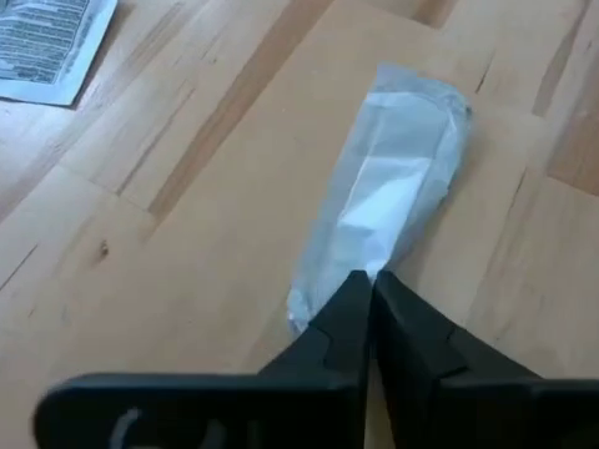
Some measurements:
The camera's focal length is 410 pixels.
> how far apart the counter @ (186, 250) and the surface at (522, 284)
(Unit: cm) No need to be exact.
7 cm.
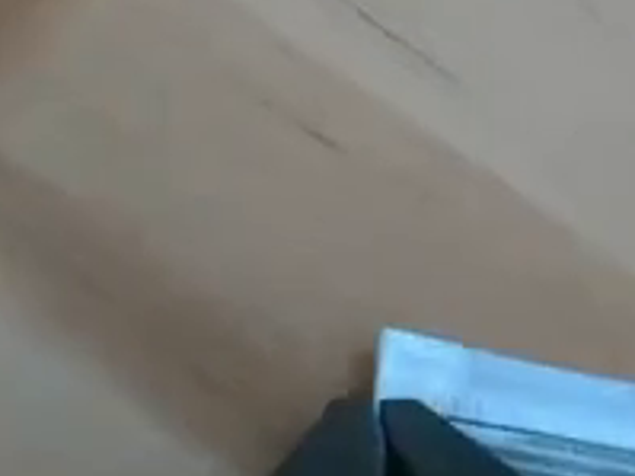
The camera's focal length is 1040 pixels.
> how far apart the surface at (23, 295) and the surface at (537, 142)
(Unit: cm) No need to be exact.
6 cm.
